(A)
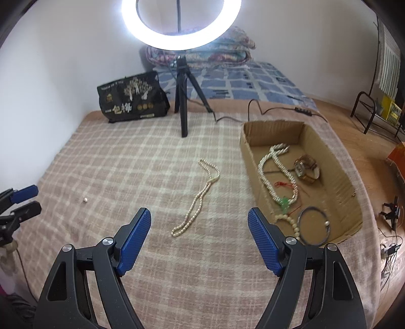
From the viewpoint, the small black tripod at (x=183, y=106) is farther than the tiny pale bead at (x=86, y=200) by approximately 3.7 in.
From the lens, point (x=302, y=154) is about 11.8 in away.
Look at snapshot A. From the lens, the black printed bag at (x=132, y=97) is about 16.5 in away.
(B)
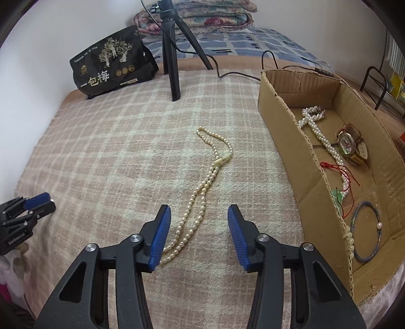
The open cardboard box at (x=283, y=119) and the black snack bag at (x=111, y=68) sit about 15.2 in from each other.
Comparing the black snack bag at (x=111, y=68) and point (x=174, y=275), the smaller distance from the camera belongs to point (x=174, y=275).
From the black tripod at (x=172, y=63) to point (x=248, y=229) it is 10.6 in.
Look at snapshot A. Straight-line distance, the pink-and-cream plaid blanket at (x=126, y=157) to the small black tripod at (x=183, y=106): 7.4 in.
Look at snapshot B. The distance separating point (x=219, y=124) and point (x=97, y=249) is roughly 7.5 in.
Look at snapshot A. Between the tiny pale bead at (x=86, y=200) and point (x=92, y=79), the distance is 23.9 in.
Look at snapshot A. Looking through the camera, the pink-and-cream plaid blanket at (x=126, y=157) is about 13.8 in away.
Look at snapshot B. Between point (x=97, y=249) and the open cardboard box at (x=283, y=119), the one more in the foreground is point (x=97, y=249).
